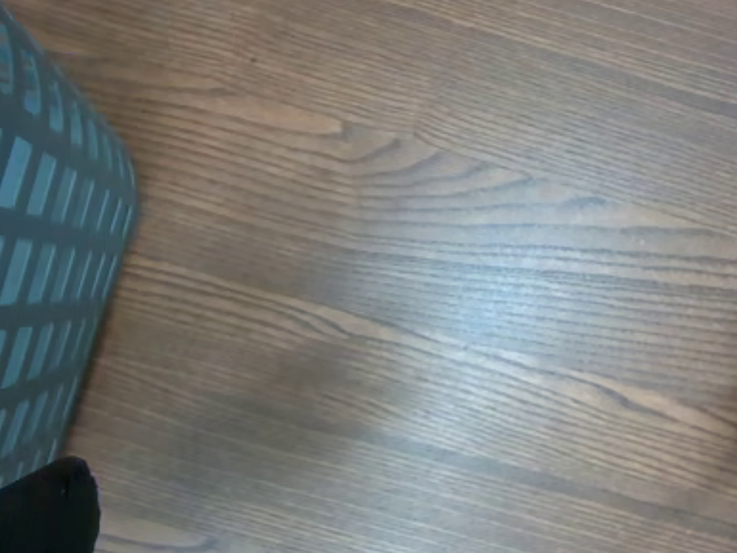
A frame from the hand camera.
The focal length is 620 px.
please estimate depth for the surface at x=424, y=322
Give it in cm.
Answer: 41.3
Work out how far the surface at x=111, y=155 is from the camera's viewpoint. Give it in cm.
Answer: 33.7
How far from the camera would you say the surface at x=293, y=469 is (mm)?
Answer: 408
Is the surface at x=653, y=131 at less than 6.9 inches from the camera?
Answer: no
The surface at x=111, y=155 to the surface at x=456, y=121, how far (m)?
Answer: 0.215
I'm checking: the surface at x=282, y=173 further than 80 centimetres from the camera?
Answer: no
